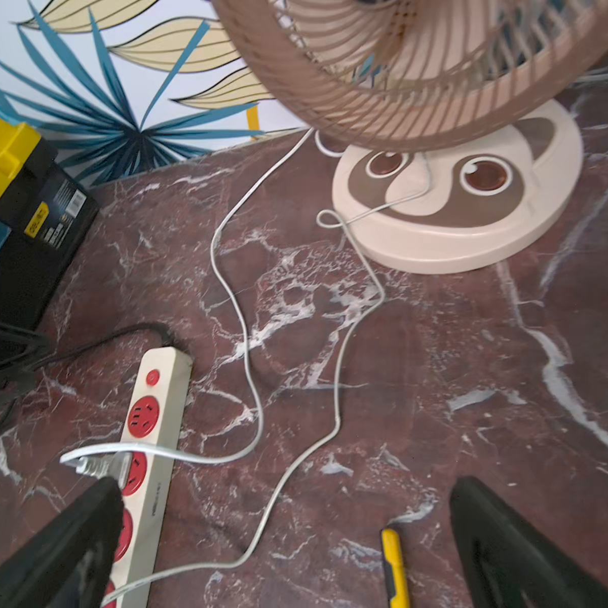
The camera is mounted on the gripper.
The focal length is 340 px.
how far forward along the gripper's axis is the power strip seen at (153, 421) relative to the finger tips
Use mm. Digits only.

177

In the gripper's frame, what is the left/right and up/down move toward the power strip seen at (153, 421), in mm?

left 127; down 151

